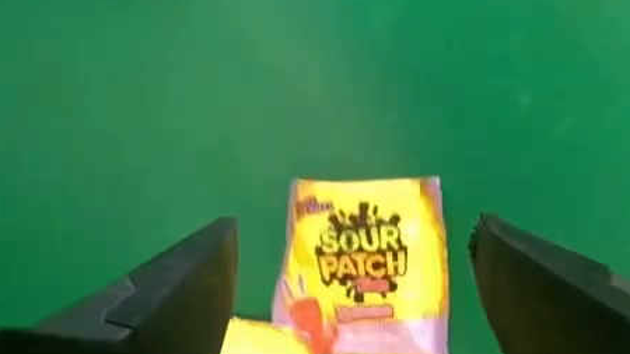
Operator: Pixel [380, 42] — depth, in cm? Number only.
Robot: 21.7
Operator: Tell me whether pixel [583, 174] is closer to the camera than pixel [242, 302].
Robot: Yes.
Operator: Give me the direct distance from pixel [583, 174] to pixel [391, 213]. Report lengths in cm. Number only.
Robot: 8.1
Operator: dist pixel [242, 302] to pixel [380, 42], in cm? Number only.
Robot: 14.1
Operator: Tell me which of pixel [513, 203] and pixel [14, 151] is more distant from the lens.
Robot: pixel [14, 151]
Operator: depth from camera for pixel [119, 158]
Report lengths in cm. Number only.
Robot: 24.7
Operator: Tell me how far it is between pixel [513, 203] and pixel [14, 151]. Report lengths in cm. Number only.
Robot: 27.3
